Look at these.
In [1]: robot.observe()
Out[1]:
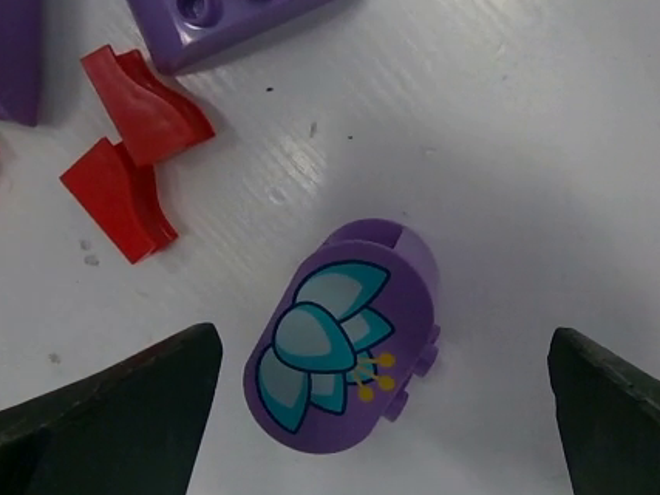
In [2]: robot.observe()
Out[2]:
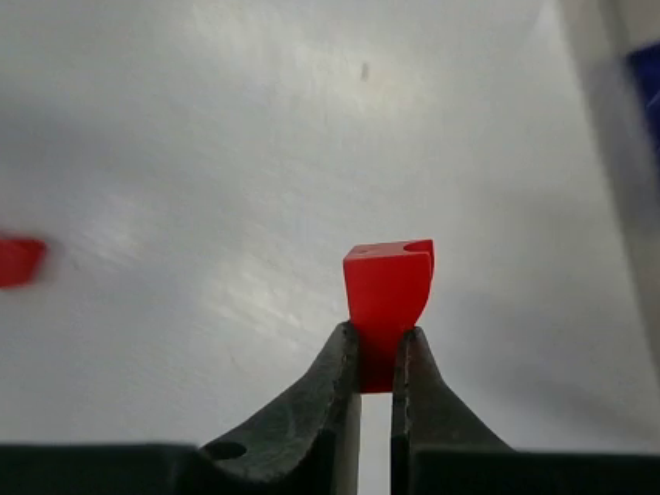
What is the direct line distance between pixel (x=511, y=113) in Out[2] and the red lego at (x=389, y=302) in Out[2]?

around 12.0 centimetres

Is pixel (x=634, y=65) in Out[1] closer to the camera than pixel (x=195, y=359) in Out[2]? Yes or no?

yes

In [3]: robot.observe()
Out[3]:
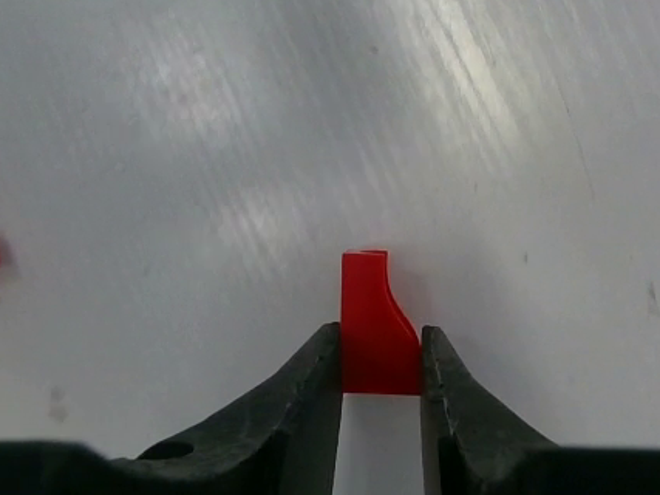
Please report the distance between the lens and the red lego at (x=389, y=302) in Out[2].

around 13.5 centimetres

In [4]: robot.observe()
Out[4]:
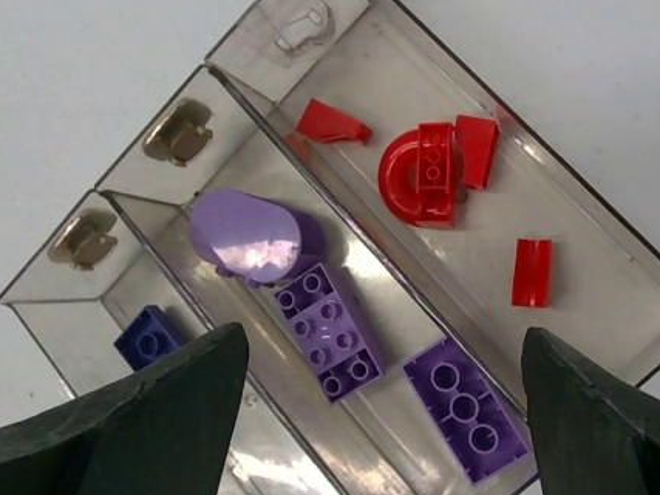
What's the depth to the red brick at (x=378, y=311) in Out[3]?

around 14.4 centimetres

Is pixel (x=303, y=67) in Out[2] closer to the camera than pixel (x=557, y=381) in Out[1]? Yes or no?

no

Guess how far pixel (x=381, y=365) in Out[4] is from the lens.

around 29.1 centimetres

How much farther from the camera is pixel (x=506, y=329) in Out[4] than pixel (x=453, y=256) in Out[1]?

11.0 centimetres

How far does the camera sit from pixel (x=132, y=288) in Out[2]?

around 25.8 centimetres

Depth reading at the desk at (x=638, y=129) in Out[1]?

around 15.6 centimetres

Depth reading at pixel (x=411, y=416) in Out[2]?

around 8.7 centimetres

